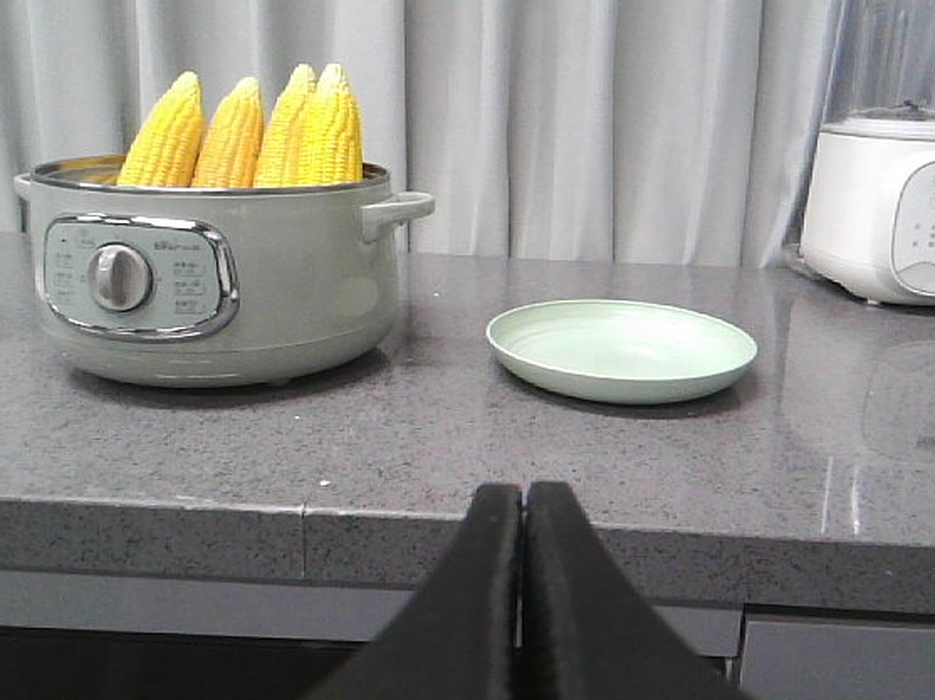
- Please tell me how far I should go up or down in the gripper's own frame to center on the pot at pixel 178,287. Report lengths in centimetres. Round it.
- Down: 8 cm
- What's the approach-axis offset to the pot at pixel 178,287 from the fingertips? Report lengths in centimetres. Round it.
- Approx. 37 cm
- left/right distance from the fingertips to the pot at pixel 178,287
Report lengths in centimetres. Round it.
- Left: 20 cm
